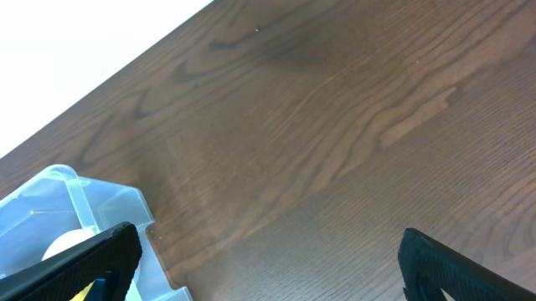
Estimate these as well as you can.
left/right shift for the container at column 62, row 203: Left by 0.275 meters.
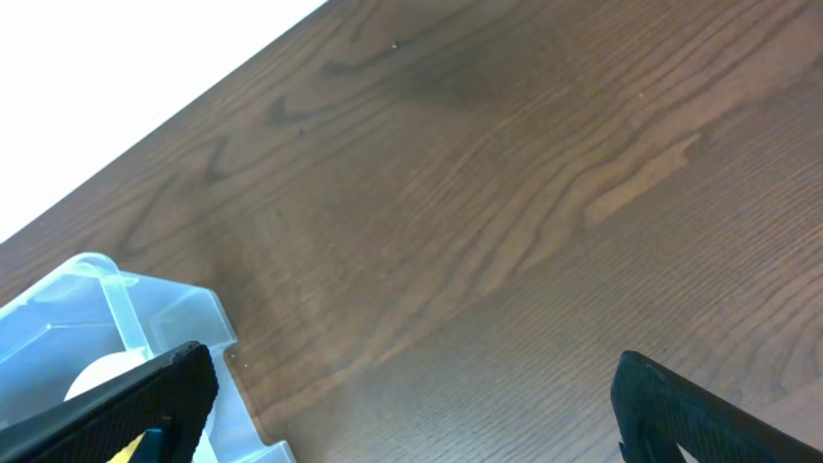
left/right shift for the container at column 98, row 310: Left by 0.270 meters.
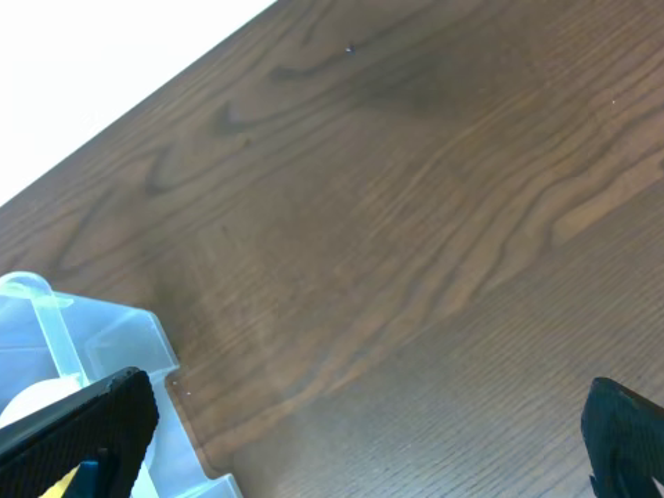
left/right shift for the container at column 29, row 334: Left by 0.271 meters.
